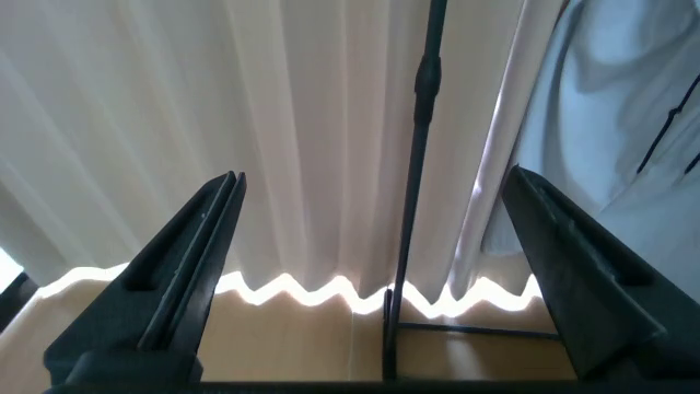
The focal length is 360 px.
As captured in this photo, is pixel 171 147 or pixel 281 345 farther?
pixel 281 345

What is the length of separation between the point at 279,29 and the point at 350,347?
0.849m

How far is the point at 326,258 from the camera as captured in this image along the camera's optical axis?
1.049 meters

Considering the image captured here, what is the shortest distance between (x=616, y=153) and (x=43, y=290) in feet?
5.367

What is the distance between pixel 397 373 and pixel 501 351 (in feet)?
1.000

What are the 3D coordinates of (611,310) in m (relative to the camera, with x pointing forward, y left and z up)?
(0.096, -0.073, -0.031)

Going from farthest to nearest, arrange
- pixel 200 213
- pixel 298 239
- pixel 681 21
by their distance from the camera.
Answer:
pixel 298 239 → pixel 681 21 → pixel 200 213

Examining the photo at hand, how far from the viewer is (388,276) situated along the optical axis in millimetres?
1078

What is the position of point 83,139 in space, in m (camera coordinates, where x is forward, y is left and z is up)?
(0.813, 0.607, 0.134)

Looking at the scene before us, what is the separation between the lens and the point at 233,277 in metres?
1.125

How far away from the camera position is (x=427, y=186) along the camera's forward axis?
83.9 centimetres

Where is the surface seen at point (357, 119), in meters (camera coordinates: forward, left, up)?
(0.746, -0.022, 0.163)

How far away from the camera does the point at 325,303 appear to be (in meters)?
1.117

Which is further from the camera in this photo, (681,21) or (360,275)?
(360,275)

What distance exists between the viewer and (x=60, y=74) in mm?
704

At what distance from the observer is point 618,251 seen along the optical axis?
107 mm

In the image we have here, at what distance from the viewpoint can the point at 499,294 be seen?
1110 mm

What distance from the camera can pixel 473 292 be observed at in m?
1.108

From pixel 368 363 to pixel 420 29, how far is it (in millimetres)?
856

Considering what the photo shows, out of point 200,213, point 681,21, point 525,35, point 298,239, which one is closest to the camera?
point 200,213

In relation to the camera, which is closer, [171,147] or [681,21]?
[681,21]

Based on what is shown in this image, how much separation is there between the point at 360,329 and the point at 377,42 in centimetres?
80.3

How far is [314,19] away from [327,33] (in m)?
0.037
